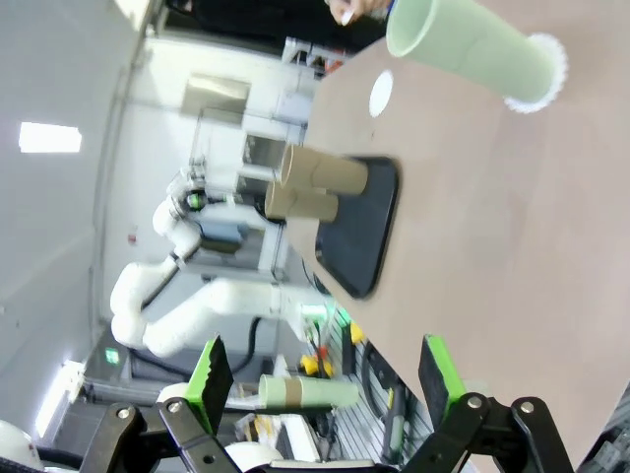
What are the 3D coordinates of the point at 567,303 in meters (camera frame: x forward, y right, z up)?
(0.258, 0.219, -0.046)

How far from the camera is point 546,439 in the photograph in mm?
72

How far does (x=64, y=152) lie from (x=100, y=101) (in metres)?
0.892

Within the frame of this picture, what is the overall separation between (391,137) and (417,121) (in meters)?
0.087

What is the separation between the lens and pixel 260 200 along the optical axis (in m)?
4.424

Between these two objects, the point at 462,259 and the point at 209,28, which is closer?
the point at 462,259

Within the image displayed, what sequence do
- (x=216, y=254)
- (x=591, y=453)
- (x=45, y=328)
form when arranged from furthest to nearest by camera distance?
(x=216, y=254), (x=45, y=328), (x=591, y=453)

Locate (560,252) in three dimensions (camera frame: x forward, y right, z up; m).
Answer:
(0.272, 0.220, -0.002)

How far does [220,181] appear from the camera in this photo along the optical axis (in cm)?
425.1

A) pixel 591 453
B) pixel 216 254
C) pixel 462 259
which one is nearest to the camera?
pixel 591 453

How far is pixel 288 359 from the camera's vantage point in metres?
4.178

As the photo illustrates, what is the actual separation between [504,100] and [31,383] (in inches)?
137.85

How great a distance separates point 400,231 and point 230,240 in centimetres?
390.0

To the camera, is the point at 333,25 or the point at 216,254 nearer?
the point at 333,25

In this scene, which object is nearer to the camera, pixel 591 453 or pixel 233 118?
pixel 591 453

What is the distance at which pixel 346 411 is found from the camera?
93.5cm

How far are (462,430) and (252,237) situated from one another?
4530 mm

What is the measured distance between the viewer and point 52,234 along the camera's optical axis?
2.576 meters

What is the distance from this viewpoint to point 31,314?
2.261 m

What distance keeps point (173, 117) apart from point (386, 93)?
403.9cm

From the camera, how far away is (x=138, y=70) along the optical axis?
3736 millimetres

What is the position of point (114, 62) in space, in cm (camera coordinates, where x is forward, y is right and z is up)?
(314.4, -225.8, 208.7)

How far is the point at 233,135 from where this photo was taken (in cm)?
419.2
